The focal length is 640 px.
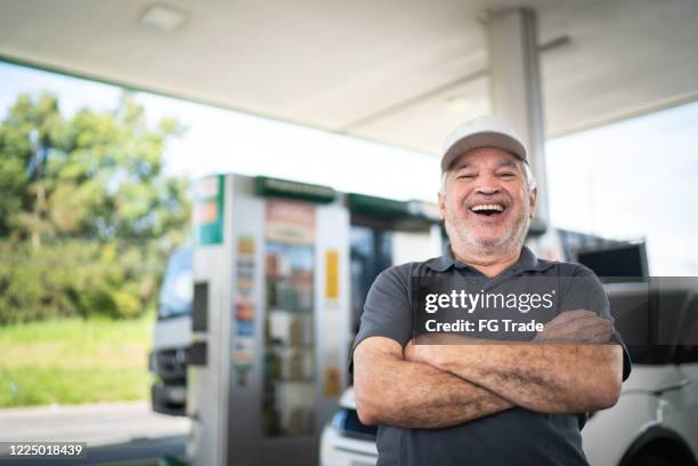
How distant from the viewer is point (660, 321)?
178 centimetres

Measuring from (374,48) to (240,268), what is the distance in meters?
2.91

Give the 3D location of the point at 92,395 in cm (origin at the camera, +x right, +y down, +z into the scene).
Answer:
(-579, 367, 1443)

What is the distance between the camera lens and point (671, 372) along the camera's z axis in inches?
76.4

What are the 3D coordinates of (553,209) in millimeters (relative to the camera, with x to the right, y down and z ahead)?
(1022, -117, 3186)

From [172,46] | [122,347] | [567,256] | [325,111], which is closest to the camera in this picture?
[567,256]

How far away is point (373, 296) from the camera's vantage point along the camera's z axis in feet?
5.67

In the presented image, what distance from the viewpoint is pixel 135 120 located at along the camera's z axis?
16906 mm

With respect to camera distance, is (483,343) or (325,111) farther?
(325,111)

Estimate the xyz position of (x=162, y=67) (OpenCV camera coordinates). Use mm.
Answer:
(-2116, -1870, 7242)

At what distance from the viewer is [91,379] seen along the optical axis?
1438 centimetres

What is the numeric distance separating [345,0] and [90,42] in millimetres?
2759

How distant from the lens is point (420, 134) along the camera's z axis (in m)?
8.84

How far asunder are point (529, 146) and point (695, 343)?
4.40 m

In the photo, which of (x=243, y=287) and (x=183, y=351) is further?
(x=183, y=351)

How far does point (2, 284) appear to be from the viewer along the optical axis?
1301 cm

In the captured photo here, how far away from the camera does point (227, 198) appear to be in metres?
5.45

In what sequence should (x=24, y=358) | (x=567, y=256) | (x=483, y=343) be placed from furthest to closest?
(x=24, y=358), (x=567, y=256), (x=483, y=343)

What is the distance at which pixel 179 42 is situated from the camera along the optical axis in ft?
21.8

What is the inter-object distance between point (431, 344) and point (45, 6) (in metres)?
5.67

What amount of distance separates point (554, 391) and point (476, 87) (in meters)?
6.96

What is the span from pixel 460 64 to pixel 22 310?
10.5 meters
